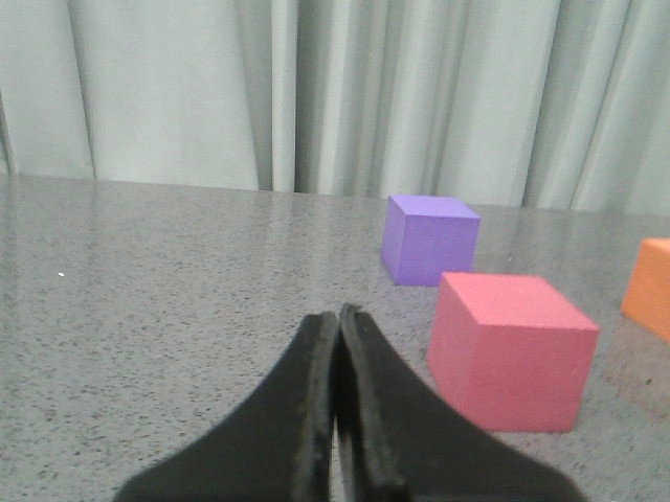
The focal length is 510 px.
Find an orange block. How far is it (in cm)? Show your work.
Pixel: (645, 303)
Edges: (645, 240), (645, 326)
Apparent span = 326 - 240 = 86 px
True span ≈ 6.4 cm
Depth = focal length * true span / apparent span = 510 * 6.4 / 86 = 38.0 cm
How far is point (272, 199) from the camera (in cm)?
62.2
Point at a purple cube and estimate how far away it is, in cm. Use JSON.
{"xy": [429, 230], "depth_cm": 39.9}
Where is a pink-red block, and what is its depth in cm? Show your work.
Pixel: (510, 349)
Edges: (431, 338), (589, 366)
Apparent span = sqrt((589 - 431)^2 + (366 - 338)^2) = 160 px
True span ≈ 8.2 cm
Depth = focal length * true span / apparent span = 510 * 8.2 / 160 = 26.1 cm
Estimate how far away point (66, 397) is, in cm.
25.0
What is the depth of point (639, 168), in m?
0.720
